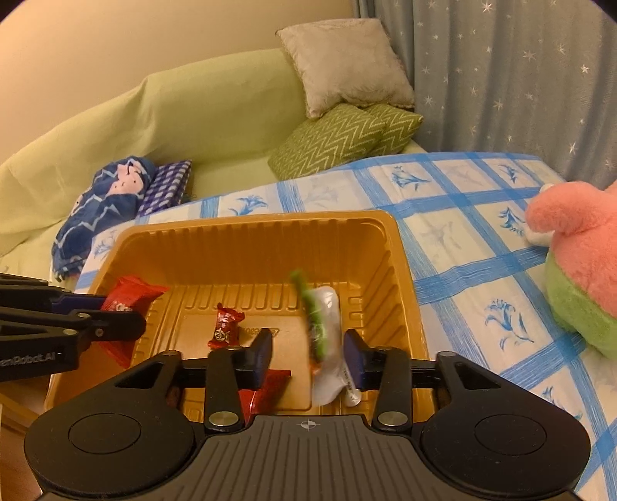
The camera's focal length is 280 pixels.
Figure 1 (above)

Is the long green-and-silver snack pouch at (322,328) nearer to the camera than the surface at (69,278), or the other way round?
The long green-and-silver snack pouch at (322,328)
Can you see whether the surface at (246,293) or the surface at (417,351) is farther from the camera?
The surface at (246,293)
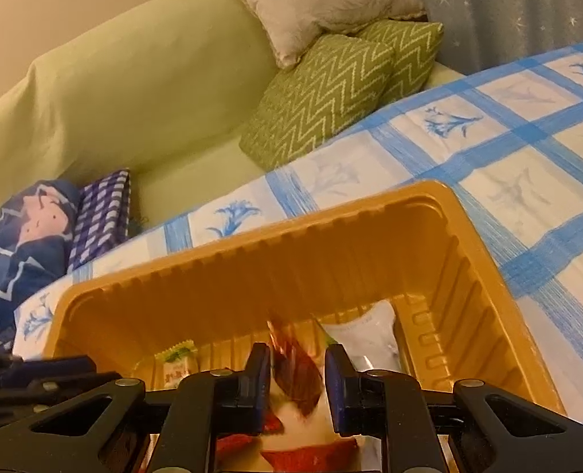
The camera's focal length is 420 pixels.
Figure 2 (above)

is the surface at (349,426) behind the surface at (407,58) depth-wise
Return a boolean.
False
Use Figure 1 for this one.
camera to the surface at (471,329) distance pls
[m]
0.225 m
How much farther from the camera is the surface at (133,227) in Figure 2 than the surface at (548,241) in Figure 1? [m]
0.736 m
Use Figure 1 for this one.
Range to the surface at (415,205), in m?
0.340 m
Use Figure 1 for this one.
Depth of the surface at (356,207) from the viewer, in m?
0.350 m
